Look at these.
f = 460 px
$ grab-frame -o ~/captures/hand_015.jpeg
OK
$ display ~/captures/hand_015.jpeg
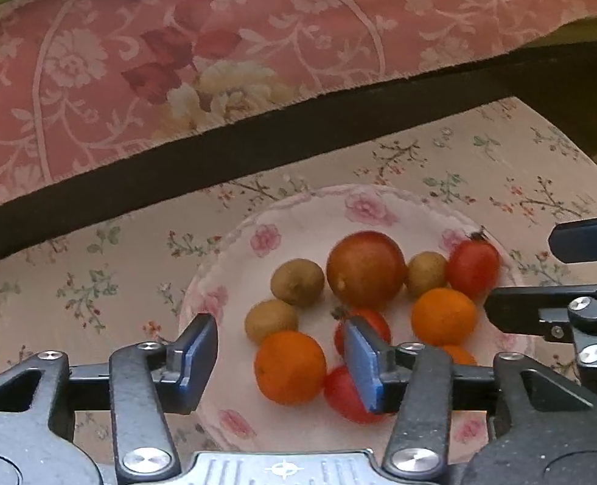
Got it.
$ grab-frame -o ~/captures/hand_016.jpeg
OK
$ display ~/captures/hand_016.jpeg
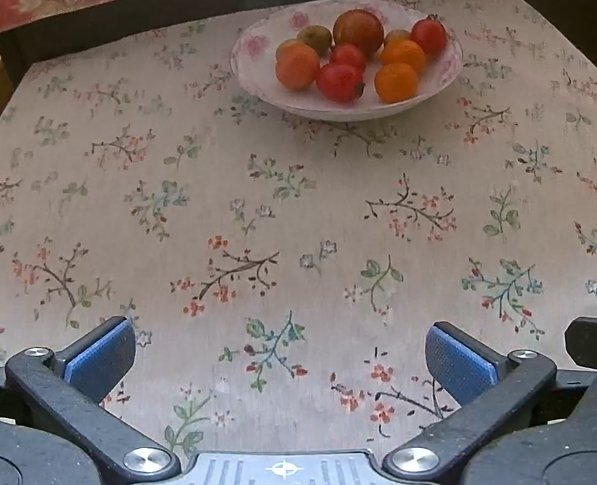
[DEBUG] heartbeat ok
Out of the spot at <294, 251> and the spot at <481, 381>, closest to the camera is the spot at <481, 381>.
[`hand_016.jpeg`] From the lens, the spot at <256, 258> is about 10.0 inches away.
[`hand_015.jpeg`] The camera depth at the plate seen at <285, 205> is 10.8 inches.
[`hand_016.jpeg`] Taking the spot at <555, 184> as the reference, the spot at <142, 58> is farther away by 5.6 inches.
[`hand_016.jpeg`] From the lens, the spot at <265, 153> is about 12.1 inches away.
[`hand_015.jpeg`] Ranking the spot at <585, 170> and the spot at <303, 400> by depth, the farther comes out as the spot at <585, 170>.
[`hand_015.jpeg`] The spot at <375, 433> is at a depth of 8.1 inches.
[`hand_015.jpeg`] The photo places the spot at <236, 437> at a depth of 7.5 inches.
